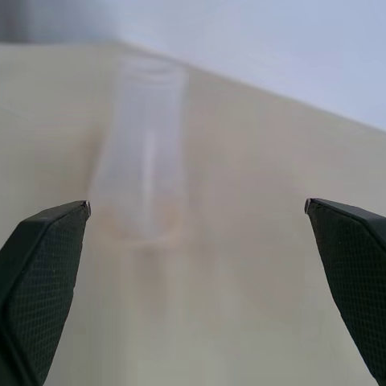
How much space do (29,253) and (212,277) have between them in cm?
17.9

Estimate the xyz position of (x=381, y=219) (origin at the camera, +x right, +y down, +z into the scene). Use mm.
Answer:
(44, 6, 75)

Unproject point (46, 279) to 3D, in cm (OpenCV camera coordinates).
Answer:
(-3.2, 1.9, 6.8)

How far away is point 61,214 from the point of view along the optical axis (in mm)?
80

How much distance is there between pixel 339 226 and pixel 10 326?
77 mm

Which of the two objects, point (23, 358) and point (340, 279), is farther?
point (340, 279)

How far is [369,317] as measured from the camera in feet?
0.233

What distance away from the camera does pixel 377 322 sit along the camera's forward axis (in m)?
0.069

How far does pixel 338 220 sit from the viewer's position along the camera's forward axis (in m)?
0.084

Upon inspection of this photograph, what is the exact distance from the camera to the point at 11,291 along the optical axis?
0.185 ft

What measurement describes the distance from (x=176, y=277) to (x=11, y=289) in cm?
17.5

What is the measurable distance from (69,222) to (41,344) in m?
0.030

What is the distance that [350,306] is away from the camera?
0.078 meters

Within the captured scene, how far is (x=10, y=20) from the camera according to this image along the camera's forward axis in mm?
882

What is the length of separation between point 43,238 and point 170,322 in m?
0.148

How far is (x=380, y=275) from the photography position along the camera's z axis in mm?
68

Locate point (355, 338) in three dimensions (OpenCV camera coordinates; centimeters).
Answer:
(3.9, 3.5, 7.6)

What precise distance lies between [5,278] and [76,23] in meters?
0.960

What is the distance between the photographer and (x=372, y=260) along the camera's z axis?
70mm
